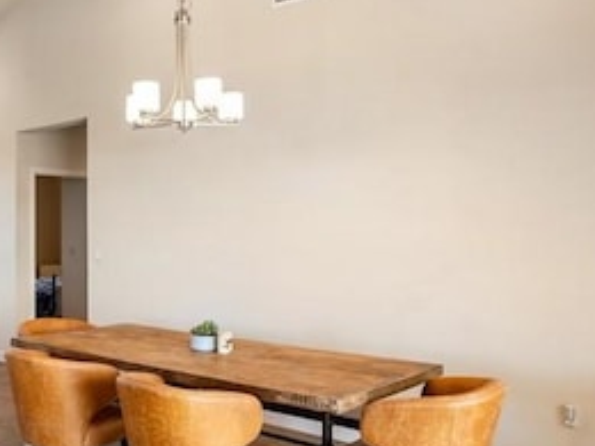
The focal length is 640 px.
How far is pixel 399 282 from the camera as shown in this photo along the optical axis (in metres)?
4.24

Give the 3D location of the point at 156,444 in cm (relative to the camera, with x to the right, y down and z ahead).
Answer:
(-58, 90, 250)

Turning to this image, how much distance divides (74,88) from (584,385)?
4.73 metres

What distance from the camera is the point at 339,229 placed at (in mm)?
4434

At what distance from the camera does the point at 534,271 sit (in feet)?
12.8

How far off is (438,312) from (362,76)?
1.58 metres

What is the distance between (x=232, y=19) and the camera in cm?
489

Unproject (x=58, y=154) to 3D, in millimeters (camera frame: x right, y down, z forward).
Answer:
(-2688, -772, 6823)

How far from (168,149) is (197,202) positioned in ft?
1.81

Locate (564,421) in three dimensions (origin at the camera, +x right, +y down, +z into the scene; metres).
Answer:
(1.41, 1.10, 3.83)

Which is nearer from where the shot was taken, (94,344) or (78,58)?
(94,344)

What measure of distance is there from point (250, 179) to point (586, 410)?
2523mm

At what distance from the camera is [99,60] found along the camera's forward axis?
5699mm

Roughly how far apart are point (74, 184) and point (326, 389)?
6524 millimetres

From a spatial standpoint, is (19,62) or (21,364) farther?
(19,62)

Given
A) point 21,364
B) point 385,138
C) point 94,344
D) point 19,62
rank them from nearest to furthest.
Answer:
1. point 21,364
2. point 94,344
3. point 385,138
4. point 19,62

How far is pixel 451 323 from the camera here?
4097mm

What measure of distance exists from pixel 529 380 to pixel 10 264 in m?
5.05

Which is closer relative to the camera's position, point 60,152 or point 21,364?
point 21,364

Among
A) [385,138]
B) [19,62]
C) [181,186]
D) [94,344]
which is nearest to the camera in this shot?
[94,344]

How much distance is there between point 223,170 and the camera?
4929 mm

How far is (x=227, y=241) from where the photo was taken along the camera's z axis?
490 centimetres

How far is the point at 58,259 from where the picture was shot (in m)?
8.40
